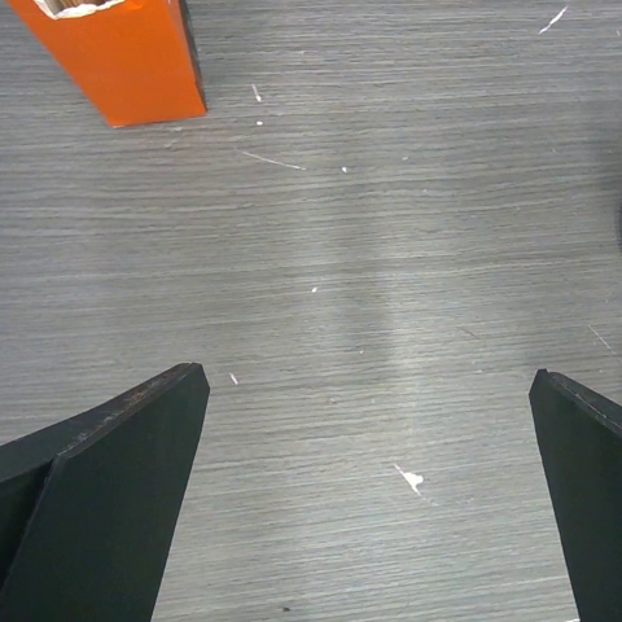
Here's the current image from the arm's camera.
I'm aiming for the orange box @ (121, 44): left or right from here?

left

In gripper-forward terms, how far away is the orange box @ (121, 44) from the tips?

147 millimeters

